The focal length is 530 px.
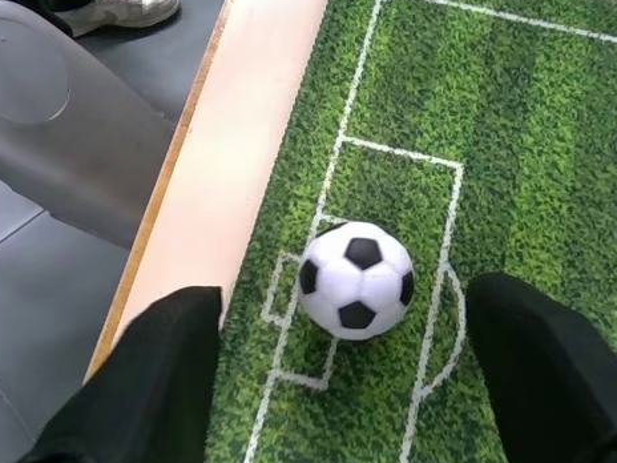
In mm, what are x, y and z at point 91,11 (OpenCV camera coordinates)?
(-373, -378, 924)

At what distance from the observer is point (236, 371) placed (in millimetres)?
114

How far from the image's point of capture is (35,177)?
0.295 m

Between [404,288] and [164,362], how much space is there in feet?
0.158

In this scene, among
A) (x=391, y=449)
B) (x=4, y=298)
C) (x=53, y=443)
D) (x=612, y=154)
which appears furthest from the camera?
(x=4, y=298)

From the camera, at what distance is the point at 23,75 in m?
0.275

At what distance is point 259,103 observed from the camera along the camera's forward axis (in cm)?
14.0

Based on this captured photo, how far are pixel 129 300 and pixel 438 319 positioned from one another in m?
0.071

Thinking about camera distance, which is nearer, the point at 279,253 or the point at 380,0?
the point at 279,253

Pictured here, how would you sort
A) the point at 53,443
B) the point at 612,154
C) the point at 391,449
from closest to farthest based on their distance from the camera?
the point at 53,443 < the point at 391,449 < the point at 612,154

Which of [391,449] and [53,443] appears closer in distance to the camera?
[53,443]

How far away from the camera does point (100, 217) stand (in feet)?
1.099

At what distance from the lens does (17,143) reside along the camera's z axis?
277 mm

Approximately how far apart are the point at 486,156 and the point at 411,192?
2.1 centimetres

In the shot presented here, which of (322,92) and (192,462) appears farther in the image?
(322,92)

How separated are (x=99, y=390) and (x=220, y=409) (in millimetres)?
48

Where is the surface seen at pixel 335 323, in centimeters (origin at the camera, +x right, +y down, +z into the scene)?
(0.5, 1.8, 10.0)

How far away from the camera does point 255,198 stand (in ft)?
0.426

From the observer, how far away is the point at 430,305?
0.116 meters

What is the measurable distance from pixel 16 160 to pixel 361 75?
0.220m

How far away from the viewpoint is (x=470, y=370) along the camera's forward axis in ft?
0.362

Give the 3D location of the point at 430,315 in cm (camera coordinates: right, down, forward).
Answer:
(2.7, 1.9, 11.5)
